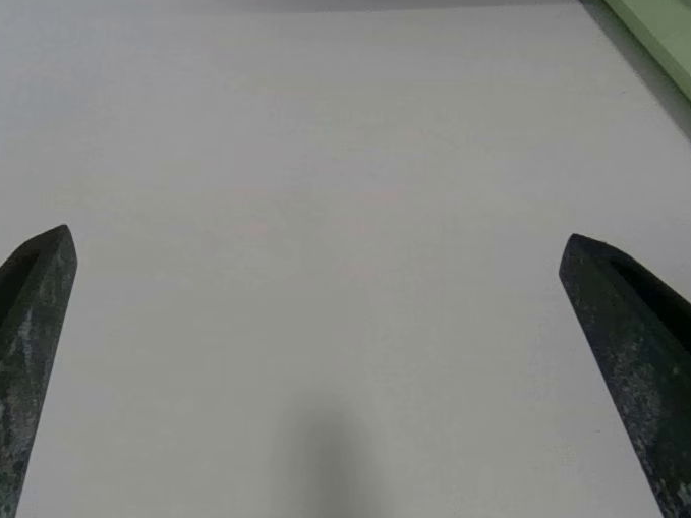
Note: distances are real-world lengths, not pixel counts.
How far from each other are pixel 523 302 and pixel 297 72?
18.4 centimetres

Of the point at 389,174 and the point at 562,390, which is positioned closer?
the point at 562,390

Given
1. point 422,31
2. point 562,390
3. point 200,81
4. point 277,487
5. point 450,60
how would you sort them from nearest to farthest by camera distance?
1. point 277,487
2. point 562,390
3. point 200,81
4. point 450,60
5. point 422,31

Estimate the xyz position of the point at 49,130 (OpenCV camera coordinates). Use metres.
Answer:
(-0.145, -0.063, 0.308)

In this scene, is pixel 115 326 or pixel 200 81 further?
pixel 200 81

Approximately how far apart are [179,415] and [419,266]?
10.5cm

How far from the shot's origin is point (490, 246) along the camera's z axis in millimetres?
260

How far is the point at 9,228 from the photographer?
25.6 cm

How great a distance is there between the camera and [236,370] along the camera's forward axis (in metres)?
0.212

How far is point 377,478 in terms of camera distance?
188 mm

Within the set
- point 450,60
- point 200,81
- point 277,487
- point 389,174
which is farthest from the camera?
point 450,60

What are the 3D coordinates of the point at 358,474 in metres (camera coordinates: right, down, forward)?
(0.003, 0.062, 0.188)

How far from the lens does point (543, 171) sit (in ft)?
0.973

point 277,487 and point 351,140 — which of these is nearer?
point 277,487

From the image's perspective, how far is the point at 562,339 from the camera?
22.9cm

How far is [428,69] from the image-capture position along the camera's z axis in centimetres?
35.9

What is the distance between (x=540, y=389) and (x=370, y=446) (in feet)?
0.192

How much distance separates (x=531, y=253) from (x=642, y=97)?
0.139 m

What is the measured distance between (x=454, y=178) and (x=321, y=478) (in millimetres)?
151

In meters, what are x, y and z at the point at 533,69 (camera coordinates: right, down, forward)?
(0.098, -0.100, 0.361)

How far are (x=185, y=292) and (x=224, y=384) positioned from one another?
0.144ft

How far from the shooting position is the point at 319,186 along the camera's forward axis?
0.929 ft

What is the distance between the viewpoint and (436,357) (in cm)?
22.0
